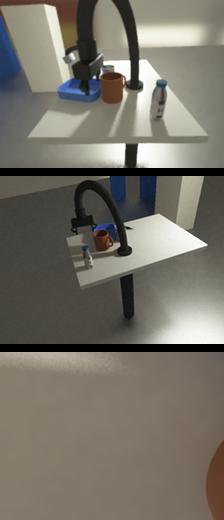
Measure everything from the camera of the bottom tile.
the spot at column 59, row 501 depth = 8.4 in
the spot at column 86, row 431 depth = 7.8 in
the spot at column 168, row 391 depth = 7.5 in
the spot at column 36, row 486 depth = 8.3 in
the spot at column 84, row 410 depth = 7.6 in
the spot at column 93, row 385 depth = 7.4 in
